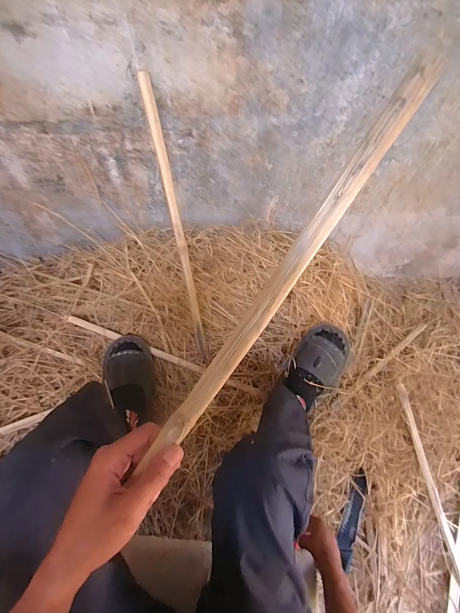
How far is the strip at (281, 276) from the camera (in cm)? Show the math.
Edge pixels: (430, 56), (143, 469)
Real size: about 41.6 cm
Size in the image = sqrt((430 - 143)^2 + (469 - 56)^2) = 503 px
Focal length: about 320 px
Distance from the camera = focal length * real size / size in the image = 320 * 41.6 / 503 = 26.5 cm
